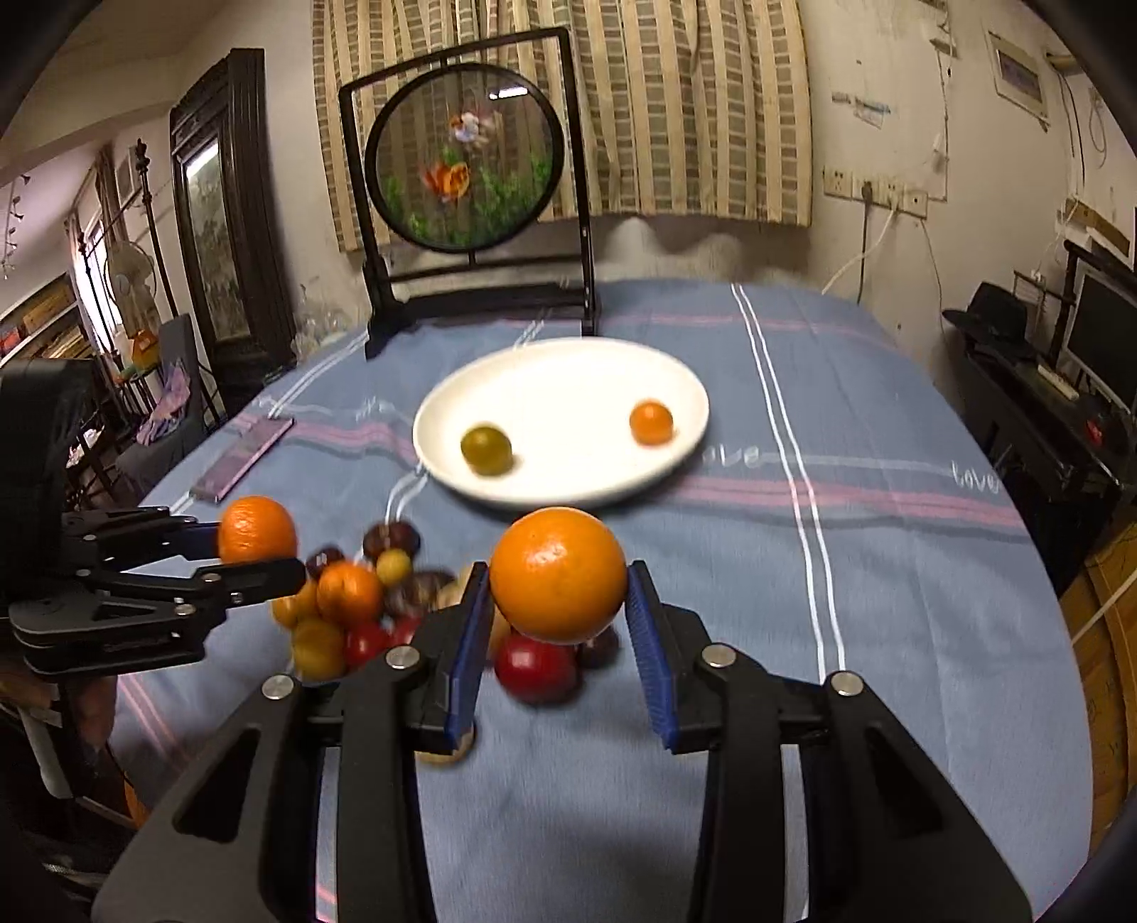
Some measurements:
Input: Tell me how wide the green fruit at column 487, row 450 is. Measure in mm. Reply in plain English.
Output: Best guess: 37 mm.
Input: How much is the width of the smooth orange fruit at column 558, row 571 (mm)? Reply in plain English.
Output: That'd be about 34 mm.
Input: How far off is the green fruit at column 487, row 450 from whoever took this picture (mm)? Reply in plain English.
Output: I'd say 324 mm.
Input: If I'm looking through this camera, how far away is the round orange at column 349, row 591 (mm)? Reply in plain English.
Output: That's 228 mm.
